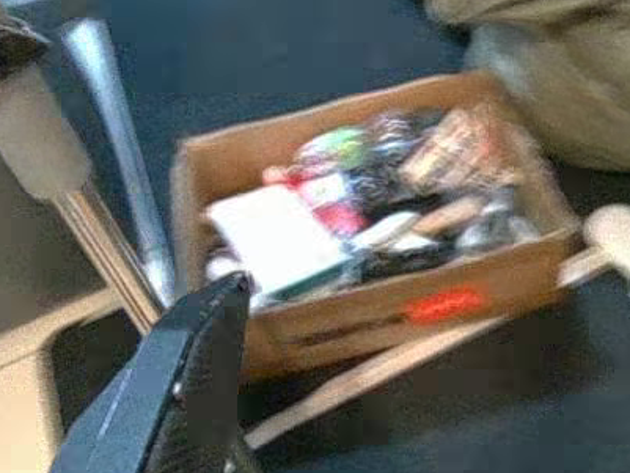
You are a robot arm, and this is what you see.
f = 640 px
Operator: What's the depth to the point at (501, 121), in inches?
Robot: 36.8 in
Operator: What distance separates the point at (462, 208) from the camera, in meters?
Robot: 0.904 m
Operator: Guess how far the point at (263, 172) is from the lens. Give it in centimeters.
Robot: 102.3 cm
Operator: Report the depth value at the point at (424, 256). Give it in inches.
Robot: 34.5 in
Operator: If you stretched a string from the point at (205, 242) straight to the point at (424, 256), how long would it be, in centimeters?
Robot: 30.8 cm
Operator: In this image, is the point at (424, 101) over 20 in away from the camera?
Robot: yes
